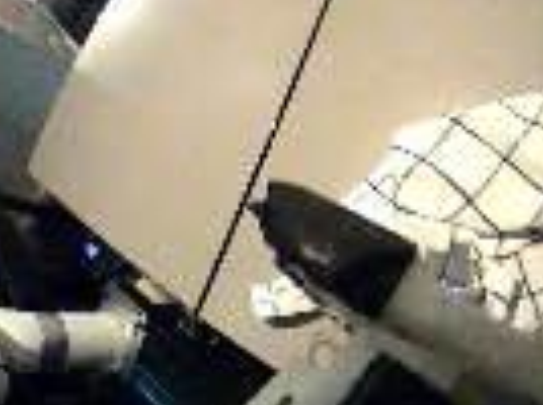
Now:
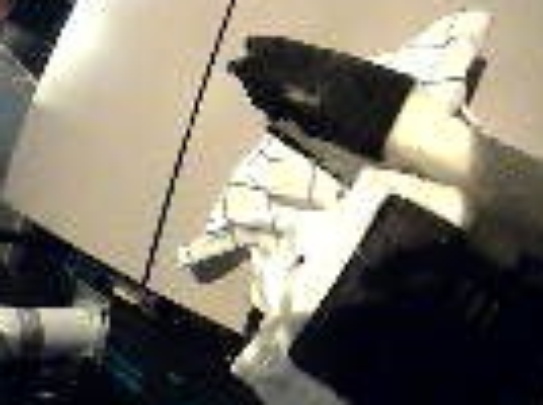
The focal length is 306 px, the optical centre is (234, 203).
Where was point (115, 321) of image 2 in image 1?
[149, 336]
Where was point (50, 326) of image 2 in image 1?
[75, 336]
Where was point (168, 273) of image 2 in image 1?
[224, 305]
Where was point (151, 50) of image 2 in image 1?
[221, 30]
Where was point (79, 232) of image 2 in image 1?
[112, 228]
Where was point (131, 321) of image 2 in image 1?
[167, 338]
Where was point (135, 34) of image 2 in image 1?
[200, 9]
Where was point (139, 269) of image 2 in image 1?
[192, 295]
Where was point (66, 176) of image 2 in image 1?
[105, 161]
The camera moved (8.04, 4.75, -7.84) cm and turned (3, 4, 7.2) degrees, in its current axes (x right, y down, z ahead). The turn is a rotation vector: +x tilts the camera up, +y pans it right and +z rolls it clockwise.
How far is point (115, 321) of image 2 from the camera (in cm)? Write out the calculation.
In image 1: (149, 336)
Lens distortion: too large to triangulate
Depth ≈ 55.2 cm
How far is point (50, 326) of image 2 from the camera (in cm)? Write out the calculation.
In image 1: (75, 336)
Lens distortion: too large to triangulate
Depth ≈ 48.8 cm
